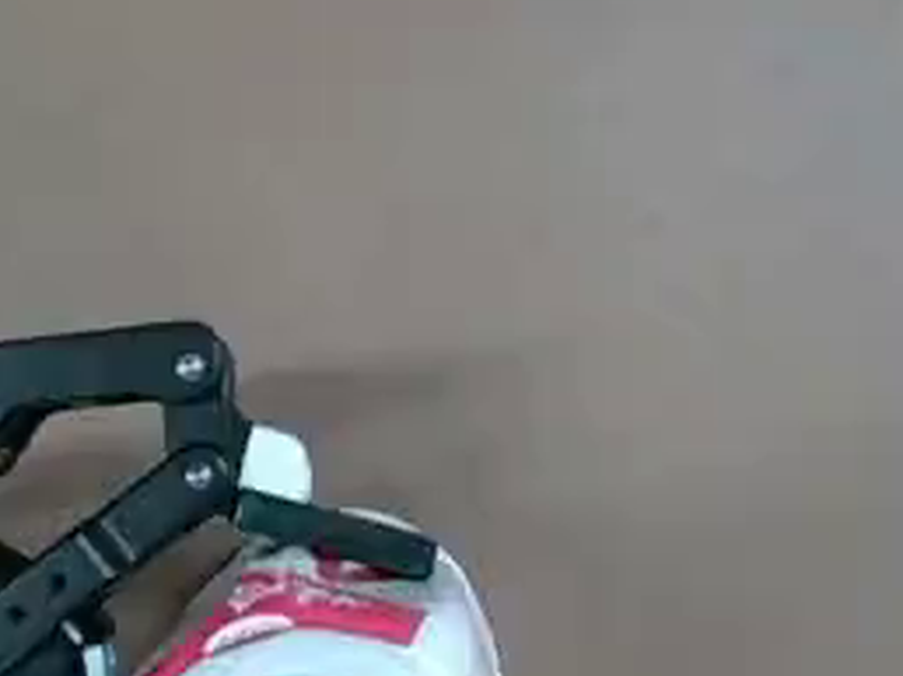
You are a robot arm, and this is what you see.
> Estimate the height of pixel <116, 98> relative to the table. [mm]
It's 0 millimeters up.
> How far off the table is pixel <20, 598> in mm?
Its height is 99 millimeters.
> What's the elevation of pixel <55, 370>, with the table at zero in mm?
Its height is 85 millimeters.
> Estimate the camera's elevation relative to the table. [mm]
It's 341 millimeters up.
